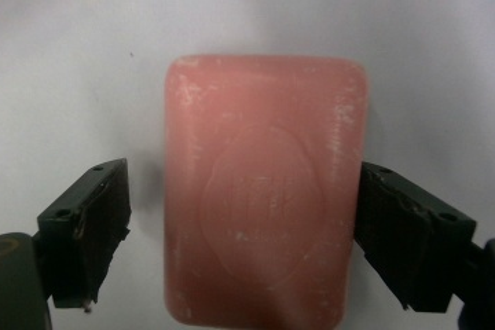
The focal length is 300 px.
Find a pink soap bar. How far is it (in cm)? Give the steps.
Position in the image: (266, 113)
Edge pixels: (165, 190), (356, 193)
Span in pixels = √((356 − 165)² + (193 − 190)²) = 191 px
Actual span ≈ 5.0 cm
Distance from the camera = focal length × actual span / span in pixels = 300 × 5.0 / 191 = 7.9 cm
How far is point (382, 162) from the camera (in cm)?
10.3
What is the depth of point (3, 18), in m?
0.102
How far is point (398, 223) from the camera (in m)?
0.068
